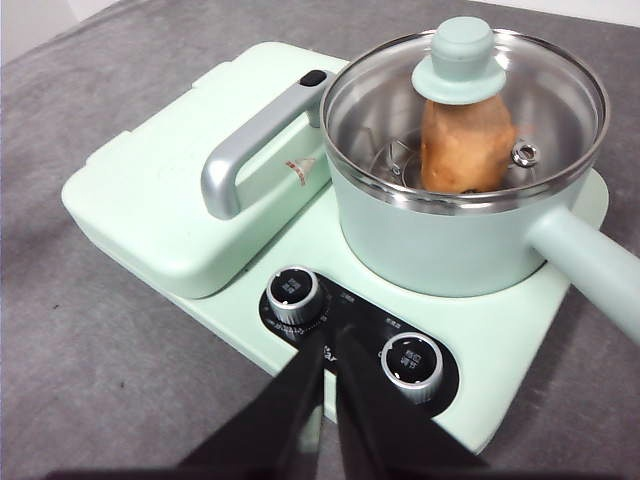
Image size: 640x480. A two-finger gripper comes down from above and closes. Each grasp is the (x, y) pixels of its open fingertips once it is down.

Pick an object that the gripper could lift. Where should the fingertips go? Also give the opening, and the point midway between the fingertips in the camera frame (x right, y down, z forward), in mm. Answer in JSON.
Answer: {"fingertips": [[278, 254], [317, 354]], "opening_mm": 81, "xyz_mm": [-20, 40, 290]}

